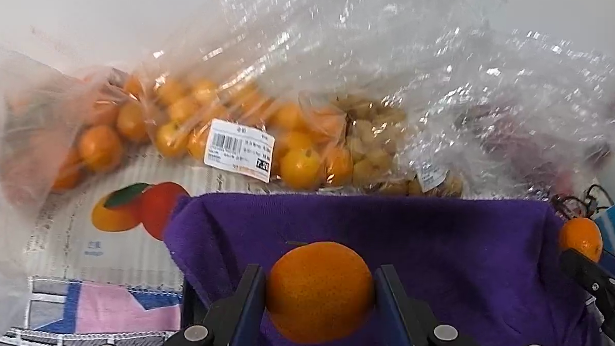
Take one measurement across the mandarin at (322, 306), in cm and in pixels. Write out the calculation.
True size ~ 3.7 cm
Edge pixels: (308, 243), (331, 341)
Size in pixels = sqrt((331 - 308)**2 + (341 - 243)**2) = 101 px
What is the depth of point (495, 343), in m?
0.200
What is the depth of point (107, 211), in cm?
20.3
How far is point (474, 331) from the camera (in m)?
0.204
